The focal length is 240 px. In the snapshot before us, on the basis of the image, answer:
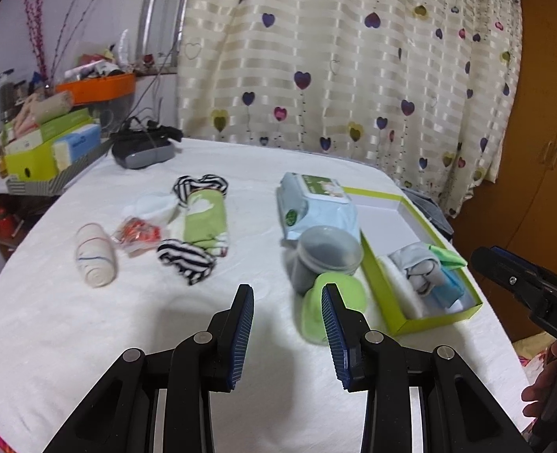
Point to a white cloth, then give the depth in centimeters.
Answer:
(155, 206), 28.7 centimeters

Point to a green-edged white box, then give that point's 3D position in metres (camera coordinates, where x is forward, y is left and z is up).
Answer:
(425, 232), at (0.374, -0.258, -0.011)

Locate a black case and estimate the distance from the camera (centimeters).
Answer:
[143,153], 43.0 centimeters

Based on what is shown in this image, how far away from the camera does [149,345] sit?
18.1cm

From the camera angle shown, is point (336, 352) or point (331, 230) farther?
point (331, 230)

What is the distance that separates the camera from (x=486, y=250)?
12.2 cm

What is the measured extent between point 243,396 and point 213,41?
76.8cm

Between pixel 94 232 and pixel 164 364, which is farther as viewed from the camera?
pixel 94 232

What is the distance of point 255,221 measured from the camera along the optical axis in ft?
1.18

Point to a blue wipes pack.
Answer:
[318, 208]

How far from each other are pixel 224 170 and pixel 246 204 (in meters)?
0.13

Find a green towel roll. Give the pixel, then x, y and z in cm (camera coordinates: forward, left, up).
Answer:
(206, 224), at (28.8, 8.8, 0.2)

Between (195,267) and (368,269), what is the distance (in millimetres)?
207

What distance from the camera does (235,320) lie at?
3.51 inches

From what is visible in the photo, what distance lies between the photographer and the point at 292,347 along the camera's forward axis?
0.21 metres

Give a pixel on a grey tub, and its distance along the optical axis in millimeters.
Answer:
[328, 256], 236 millimeters

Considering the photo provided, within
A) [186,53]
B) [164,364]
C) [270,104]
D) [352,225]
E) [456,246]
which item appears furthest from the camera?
[456,246]

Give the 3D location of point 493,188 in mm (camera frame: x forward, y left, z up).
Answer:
(753, -949, 172)

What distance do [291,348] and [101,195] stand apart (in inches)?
15.63

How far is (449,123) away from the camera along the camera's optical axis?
753mm

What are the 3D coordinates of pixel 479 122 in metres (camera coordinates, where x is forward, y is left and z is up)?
(0.676, -0.827, 0.432)

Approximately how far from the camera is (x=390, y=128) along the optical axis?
0.79 meters

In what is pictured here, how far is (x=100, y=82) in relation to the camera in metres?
0.49
